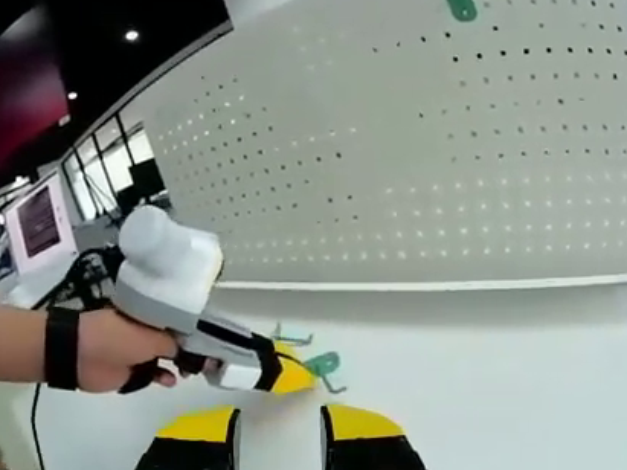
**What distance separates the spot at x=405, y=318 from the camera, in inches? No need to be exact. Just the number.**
14

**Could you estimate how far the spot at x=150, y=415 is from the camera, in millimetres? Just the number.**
278

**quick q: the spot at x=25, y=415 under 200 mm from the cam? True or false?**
false

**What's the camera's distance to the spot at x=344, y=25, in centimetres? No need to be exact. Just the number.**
29

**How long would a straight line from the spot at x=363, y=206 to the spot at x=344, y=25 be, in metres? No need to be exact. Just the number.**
0.21

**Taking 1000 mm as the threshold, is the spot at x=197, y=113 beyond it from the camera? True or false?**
false

